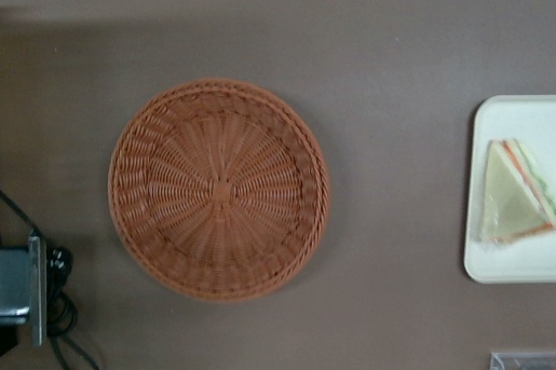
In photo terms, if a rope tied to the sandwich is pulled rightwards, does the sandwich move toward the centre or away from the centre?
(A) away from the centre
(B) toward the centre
A
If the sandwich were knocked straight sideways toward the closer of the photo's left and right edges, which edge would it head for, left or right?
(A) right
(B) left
A
